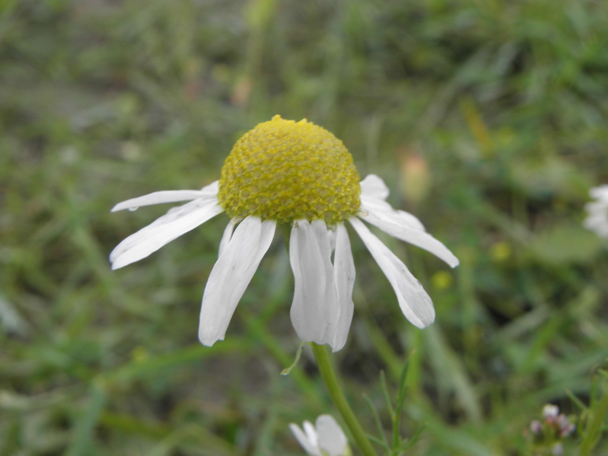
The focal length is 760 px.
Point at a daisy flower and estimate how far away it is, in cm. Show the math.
Position in the image: (314, 220)
Edges: (120, 203), (458, 261)
Size in pixels = sqrt((458 - 120)^2 + (261 - 203)^2) = 343 px
Physical size ≈ 2.3 cm
Depth = focal length * physical size / size in pixels = 760 * 2.3 / 343 = 5.1 cm
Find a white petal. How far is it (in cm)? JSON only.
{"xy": [314, 283], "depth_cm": 4.9}
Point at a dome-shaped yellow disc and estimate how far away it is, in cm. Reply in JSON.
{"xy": [289, 175], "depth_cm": 5.2}
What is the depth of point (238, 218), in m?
0.053
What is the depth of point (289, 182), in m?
0.052
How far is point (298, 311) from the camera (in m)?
0.048
